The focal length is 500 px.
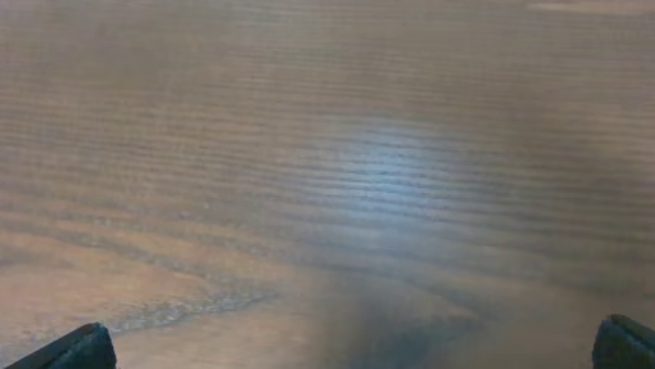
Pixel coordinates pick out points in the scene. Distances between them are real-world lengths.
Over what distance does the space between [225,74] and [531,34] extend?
0.165m

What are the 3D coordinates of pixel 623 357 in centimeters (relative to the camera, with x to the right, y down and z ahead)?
(5.1, 3.0, 8.4)

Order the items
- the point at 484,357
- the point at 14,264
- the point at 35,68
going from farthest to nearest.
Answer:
the point at 35,68 > the point at 14,264 > the point at 484,357

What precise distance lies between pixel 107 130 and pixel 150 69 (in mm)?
42

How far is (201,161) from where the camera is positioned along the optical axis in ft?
0.764

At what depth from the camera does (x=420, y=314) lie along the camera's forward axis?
19.2cm

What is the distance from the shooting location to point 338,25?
27.3cm

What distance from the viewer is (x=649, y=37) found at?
0.846ft

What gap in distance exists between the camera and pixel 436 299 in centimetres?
19.5

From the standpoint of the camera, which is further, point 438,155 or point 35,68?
point 35,68

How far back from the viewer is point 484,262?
0.201 meters

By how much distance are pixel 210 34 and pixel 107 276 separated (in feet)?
0.461

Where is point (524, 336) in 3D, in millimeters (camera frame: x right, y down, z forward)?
(75, 57, 186)

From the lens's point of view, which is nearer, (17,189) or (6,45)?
(17,189)

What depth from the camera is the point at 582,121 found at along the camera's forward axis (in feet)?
0.764

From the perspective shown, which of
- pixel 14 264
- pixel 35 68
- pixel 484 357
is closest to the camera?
pixel 484 357

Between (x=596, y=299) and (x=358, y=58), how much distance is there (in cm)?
15.8

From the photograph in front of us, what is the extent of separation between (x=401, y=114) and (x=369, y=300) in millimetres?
94

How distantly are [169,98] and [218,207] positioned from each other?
0.232 feet

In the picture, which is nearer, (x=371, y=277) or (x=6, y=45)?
(x=371, y=277)

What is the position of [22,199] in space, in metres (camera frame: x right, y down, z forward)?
(-0.138, 0.007, 0.228)

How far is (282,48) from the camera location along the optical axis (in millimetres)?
267

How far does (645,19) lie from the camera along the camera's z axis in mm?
264
